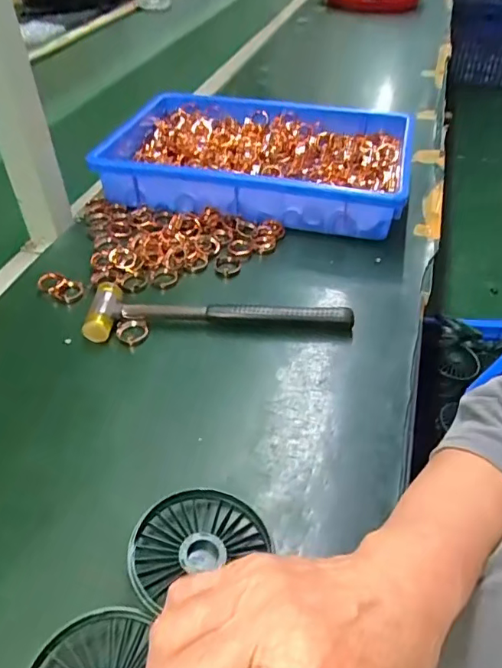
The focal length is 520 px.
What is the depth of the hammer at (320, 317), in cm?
48.4
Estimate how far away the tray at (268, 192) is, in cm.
67.1
